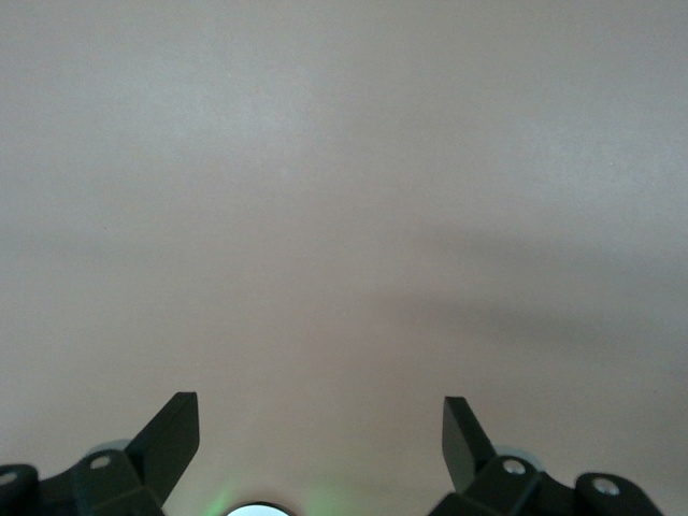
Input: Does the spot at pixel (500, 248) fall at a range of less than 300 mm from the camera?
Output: No
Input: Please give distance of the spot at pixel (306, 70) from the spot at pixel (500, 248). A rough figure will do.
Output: Roughly 345 mm.
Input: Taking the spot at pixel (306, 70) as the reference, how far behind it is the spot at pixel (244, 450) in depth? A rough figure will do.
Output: Close to 113 mm.
